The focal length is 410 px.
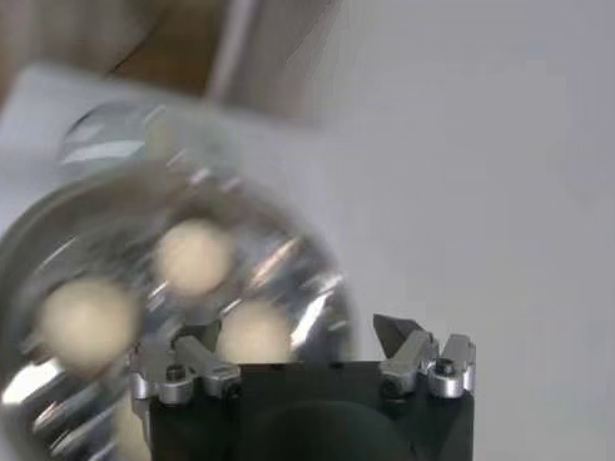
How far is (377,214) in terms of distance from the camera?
2.296 feet

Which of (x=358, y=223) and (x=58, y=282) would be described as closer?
(x=58, y=282)

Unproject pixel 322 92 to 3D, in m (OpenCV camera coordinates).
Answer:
(0.031, -0.296, 0.889)

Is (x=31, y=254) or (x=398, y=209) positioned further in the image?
(x=398, y=209)

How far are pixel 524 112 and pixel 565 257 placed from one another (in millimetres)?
165

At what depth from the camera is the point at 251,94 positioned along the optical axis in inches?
42.38

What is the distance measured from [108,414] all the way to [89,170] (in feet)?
1.489

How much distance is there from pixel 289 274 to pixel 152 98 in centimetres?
58.7

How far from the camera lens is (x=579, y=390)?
16.43 inches

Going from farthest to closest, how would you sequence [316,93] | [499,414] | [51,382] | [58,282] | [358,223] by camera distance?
[316,93] > [358,223] > [499,414] > [58,282] > [51,382]

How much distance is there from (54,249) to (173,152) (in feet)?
1.327

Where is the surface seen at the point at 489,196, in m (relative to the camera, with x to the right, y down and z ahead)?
(0.216, -0.041, 0.501)

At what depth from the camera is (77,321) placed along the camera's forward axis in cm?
31.7

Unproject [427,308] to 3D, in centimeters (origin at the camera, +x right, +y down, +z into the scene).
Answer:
(16.7, 10.9, 58.0)

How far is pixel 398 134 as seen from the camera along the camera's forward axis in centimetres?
66.0

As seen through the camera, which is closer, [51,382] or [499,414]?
[51,382]

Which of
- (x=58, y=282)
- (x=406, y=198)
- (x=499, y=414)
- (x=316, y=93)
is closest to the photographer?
(x=58, y=282)

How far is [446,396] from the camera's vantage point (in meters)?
0.152

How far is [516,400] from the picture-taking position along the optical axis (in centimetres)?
45.2

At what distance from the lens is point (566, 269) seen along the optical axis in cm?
43.3

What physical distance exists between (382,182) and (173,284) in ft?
1.348

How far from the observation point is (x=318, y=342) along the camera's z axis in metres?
0.392

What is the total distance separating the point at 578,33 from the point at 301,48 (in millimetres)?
674
